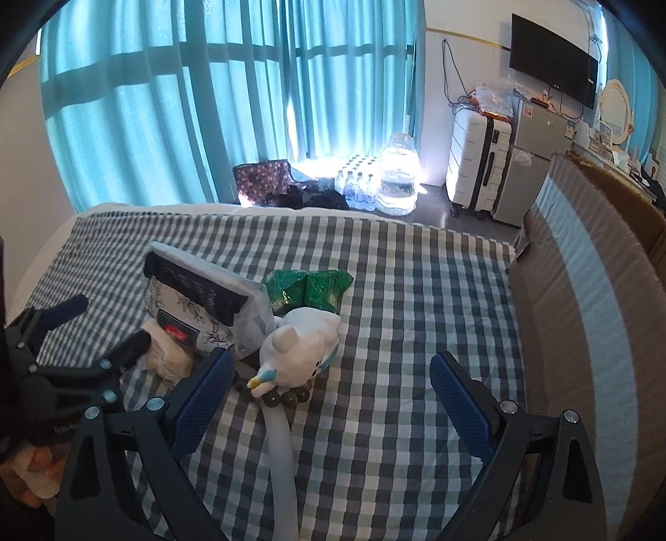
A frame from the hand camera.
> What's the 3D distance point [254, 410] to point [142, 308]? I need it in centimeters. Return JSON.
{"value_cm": 17.8}
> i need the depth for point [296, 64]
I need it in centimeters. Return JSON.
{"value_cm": 130.7}
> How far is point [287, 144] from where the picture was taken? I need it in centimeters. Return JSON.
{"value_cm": 167.4}
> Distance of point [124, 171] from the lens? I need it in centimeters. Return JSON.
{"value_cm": 60.3}
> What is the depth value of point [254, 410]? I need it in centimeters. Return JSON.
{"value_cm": 16.5}
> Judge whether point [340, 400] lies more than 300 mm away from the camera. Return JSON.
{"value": false}
